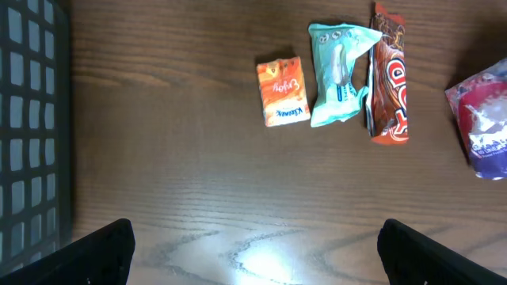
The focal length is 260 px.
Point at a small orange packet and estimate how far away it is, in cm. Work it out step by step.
Location: (279, 72)
Edge pixels: (277, 59), (288, 122)
Size in the image = sqrt((288 - 277)^2 + (122 - 59)^2) = 64 px
Physical size ≈ 7.5 cm
Distance = focal length * physical size / size in the image = 260 * 7.5 / 64 = 30.5 cm
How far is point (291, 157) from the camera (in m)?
0.328
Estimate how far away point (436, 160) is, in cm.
33.7
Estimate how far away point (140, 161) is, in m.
0.319
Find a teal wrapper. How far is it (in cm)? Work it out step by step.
Location: (344, 40)
Edge pixels: (345, 24), (345, 119)
Size in the image = 119 - 24 = 95 px
Physical size ≈ 10.8 cm
Distance = focal length * physical size / size in the image = 260 * 10.8 / 95 = 29.6 cm
